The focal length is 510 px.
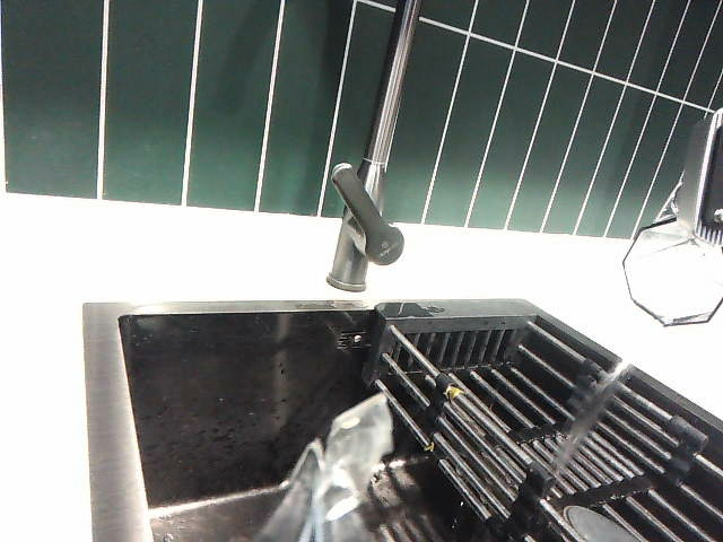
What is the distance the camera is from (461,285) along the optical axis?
670 millimetres

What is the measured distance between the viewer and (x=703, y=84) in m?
0.853

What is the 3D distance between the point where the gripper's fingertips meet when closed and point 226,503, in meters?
0.479

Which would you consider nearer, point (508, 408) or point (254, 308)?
point (254, 308)

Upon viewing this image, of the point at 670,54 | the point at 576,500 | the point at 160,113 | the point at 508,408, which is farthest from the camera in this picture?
the point at 670,54

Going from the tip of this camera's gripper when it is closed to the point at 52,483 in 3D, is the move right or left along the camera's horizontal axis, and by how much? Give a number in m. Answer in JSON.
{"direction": "left", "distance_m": 0.144}

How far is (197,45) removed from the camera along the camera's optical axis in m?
0.484

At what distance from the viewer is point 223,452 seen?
499 millimetres

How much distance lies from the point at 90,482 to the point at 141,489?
24 mm

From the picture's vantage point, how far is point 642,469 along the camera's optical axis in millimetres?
476

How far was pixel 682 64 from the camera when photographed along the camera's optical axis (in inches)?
31.97

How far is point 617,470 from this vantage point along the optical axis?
47.4 cm

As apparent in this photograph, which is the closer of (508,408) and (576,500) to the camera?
(576,500)

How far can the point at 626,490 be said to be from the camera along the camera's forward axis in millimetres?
447

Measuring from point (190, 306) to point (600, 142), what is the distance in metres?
0.659

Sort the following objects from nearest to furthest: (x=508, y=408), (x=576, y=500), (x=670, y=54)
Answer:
(x=576, y=500), (x=508, y=408), (x=670, y=54)

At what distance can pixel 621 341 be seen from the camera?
599 millimetres

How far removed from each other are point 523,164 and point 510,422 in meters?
0.384

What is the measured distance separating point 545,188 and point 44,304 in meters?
0.657

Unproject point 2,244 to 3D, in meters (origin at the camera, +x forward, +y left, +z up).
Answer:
(0.457, 0.327, 0.025)

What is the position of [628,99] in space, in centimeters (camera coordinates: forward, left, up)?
(78.7, -39.3, 26.3)

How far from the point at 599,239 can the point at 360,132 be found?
0.506m

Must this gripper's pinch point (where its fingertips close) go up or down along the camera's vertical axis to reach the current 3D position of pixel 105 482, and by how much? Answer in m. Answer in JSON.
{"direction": "down", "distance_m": 0.065}

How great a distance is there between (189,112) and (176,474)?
0.348m

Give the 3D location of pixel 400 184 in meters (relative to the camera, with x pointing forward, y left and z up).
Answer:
(0.654, -0.037, 0.112)

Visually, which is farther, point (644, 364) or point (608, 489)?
point (644, 364)

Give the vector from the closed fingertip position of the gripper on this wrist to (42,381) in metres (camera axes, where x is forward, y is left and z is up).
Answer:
(0.222, 0.193, -0.029)
